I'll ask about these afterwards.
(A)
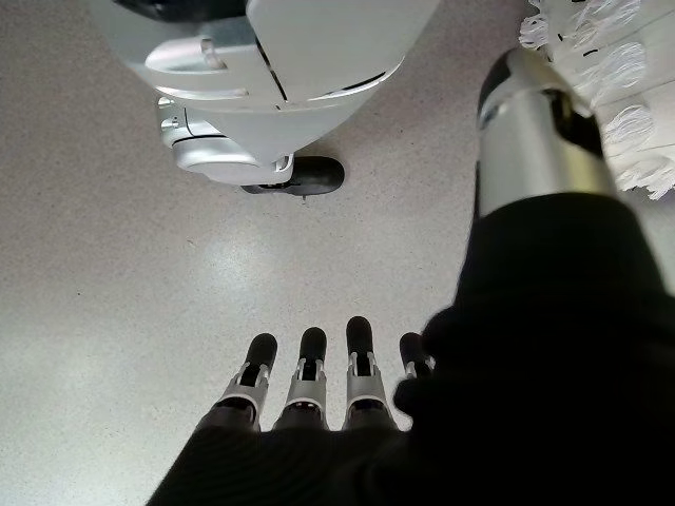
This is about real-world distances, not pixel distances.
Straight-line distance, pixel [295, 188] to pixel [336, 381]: 39 cm.
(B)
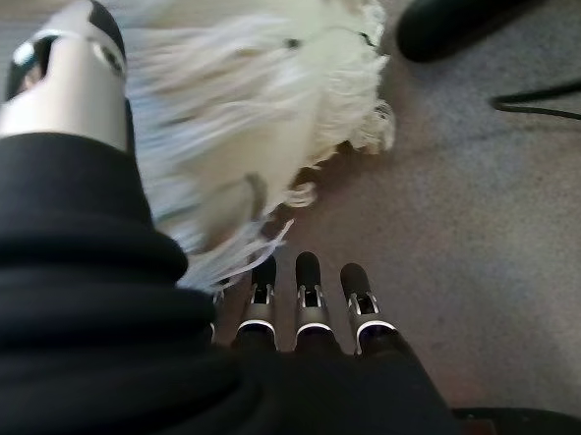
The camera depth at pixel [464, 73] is 34 cm.
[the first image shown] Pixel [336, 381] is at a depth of 65 cm.
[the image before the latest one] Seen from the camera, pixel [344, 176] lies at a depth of 62 cm.
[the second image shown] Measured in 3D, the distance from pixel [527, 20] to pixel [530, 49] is 3 cm.
